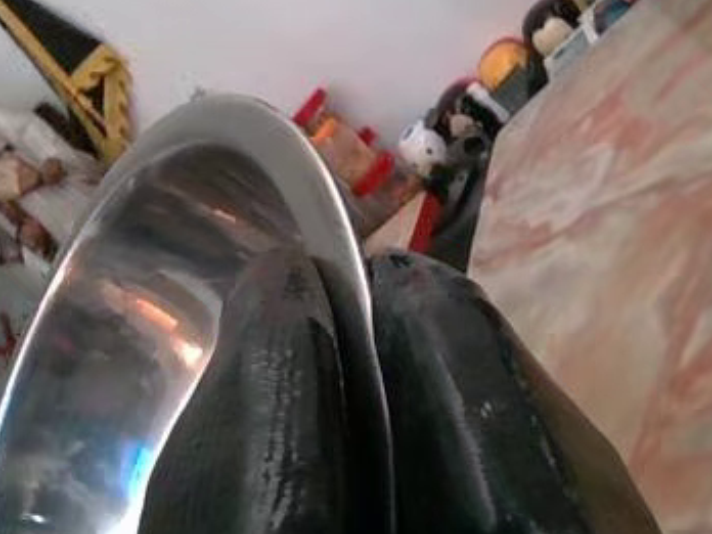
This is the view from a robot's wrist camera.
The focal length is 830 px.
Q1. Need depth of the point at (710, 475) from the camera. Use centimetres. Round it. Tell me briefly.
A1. Looking through the camera, the point at (710, 475) is about 29 cm away.

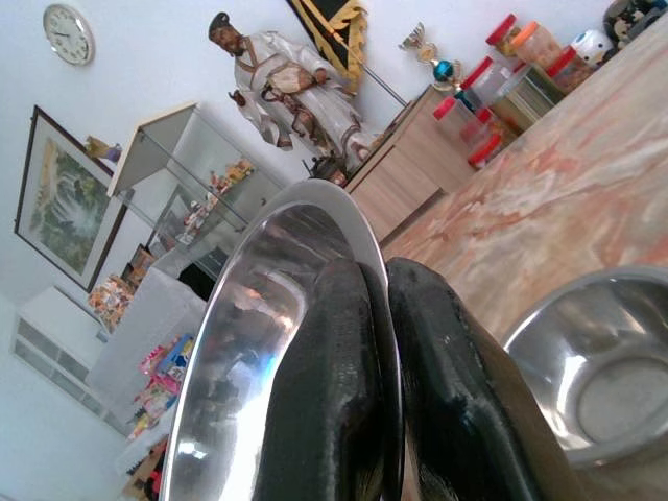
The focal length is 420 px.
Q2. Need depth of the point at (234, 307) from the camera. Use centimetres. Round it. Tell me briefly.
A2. Looking through the camera, the point at (234, 307) is about 21 cm away.

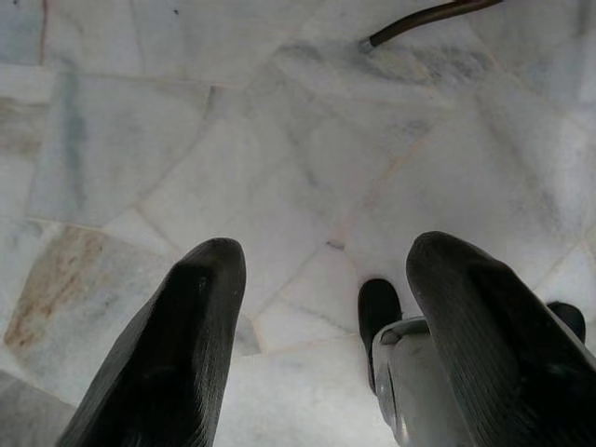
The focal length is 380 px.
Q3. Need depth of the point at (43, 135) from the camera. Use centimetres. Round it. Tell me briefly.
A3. Looking through the camera, the point at (43, 135) is about 81 cm away.

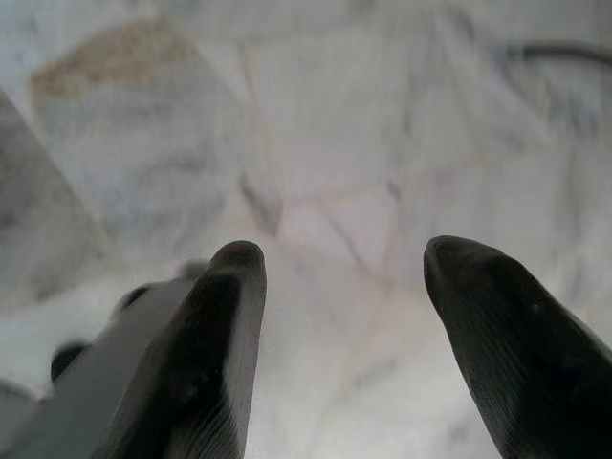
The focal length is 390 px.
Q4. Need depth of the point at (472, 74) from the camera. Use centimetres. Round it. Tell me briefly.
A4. Looking through the camera, the point at (472, 74) is about 80 cm away.

